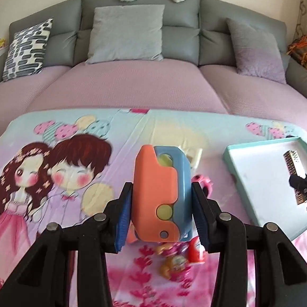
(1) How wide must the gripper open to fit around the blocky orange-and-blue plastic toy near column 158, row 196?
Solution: 3.8 cm.
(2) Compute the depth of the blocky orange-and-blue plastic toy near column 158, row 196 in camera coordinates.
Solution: 9.8 cm.
